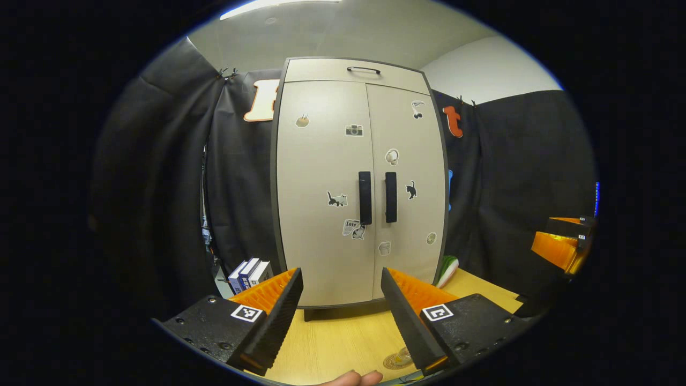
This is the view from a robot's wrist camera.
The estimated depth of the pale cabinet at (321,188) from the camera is 409 mm.
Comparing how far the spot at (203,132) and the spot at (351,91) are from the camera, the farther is the spot at (203,132).
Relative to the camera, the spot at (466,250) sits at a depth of 890 mm.
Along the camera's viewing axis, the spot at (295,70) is 391 mm out.
